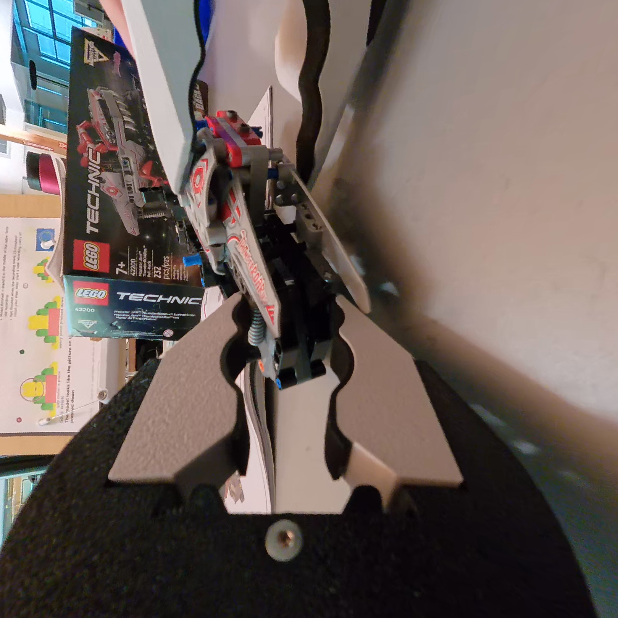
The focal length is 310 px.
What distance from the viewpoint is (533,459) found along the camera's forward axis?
0.292 feet

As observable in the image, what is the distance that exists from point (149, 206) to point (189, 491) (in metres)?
0.323

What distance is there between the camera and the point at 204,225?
0.421 ft

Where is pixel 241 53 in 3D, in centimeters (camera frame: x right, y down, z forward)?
(-6.5, -23.7, 30.1)

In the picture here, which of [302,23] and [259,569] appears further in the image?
[302,23]

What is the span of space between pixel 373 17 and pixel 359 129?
0.127 feet

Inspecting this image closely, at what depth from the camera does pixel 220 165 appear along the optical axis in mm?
127

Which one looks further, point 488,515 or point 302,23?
point 302,23

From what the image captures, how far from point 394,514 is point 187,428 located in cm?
5.0

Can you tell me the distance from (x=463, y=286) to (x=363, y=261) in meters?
0.051

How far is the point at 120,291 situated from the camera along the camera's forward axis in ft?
1.020

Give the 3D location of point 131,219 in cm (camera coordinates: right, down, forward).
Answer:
(-18.8, -9.3, 31.8)

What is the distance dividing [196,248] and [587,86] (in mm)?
158

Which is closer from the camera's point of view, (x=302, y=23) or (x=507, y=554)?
(x=507, y=554)

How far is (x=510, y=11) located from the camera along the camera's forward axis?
105mm

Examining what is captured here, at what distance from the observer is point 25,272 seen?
0.384 m

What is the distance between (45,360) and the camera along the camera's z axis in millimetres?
371

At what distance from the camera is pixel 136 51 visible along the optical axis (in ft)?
0.345

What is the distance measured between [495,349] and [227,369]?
0.084 metres

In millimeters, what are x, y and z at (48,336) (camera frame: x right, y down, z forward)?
(-342, 37, 375)

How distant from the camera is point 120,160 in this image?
321 millimetres
